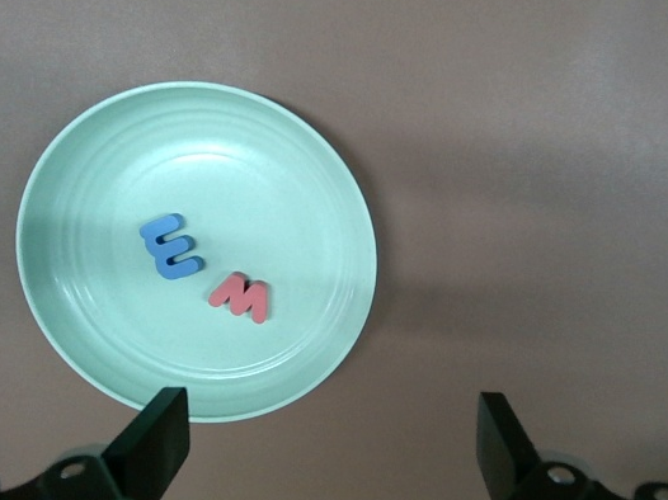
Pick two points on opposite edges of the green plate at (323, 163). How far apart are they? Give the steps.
Physical size: about 20.0 cm
Edges: (19, 210), (374, 291)
Size in the image = sqrt((374 - 19)^2 + (291 - 210)^2) = 364 px
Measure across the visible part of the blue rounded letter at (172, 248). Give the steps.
Physical size: about 3.7 cm
Edges: (158, 219), (185, 276)
Size in the image = sqrt((185 - 158)^2 + (276 - 219)^2) = 63 px
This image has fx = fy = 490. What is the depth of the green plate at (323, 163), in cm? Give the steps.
Distance = focal length * physical size / size in the image = 490 * 20.0 / 364 = 26.9 cm
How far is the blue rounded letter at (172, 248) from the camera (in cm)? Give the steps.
Distance = focal length * physical size / size in the image = 490 * 3.7 / 63 = 28.8 cm
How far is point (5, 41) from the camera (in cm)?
26.9
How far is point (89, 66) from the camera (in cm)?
27.5
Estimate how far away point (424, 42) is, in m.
0.283
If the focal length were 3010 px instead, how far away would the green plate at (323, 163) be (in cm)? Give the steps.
Distance = focal length * physical size / size in the image = 3010 * 20.0 / 364 = 165.4 cm
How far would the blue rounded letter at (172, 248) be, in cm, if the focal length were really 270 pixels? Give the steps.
Distance = focal length * physical size / size in the image = 270 * 3.7 / 63 = 15.9 cm
